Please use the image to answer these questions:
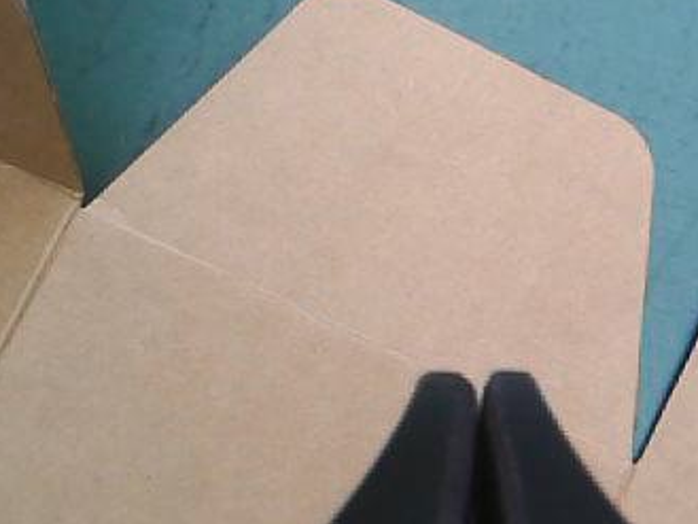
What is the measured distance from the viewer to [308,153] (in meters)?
0.324

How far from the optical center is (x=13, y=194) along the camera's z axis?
320mm

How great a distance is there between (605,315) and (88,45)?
0.178m

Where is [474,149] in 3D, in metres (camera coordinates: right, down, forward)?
(0.039, -0.035, 0.324)

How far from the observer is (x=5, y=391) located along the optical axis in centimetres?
31.7

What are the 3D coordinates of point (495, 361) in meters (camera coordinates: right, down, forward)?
(0.045, 0.031, 0.321)

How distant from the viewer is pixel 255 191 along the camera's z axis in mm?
322

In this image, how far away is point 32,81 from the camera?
26.8 cm

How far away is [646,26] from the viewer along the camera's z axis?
1.071 ft

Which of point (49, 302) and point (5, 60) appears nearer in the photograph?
point (5, 60)

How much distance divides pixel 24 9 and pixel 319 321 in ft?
0.414

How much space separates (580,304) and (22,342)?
165mm

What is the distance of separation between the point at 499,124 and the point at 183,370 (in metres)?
0.121

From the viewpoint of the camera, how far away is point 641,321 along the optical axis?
0.323 m

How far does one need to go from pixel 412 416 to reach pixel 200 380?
219 millimetres

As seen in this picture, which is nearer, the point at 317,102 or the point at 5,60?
the point at 5,60

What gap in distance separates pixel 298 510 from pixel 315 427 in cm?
2.4

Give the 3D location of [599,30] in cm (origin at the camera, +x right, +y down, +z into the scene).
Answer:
(8.0, -7.4, 32.6)

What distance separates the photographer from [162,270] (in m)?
0.320

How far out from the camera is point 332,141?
324mm

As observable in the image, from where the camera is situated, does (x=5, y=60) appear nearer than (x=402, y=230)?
Yes
